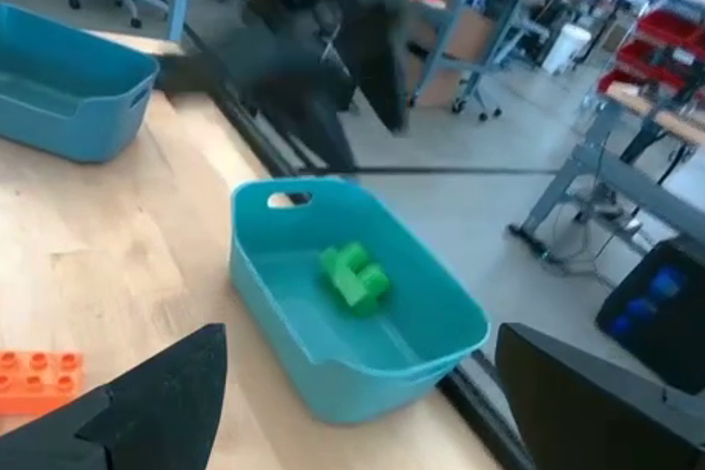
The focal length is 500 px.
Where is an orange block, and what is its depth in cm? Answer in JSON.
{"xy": [13, 383], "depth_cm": 27.4}
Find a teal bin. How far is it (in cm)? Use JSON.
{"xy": [344, 367], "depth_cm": 29.0}
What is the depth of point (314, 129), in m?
0.258
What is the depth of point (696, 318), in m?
1.842
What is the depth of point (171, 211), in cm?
46.6
